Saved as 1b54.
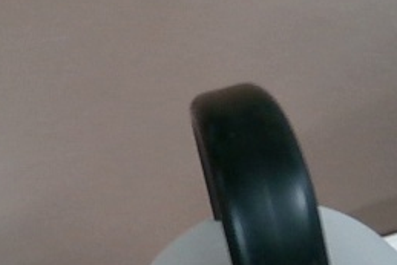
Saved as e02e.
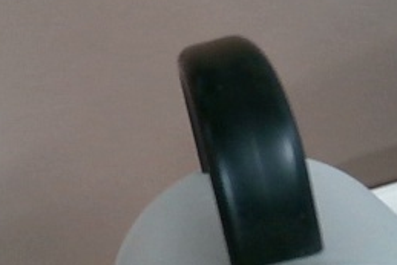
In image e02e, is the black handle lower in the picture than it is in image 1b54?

no

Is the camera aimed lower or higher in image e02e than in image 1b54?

lower

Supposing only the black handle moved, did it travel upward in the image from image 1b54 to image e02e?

yes

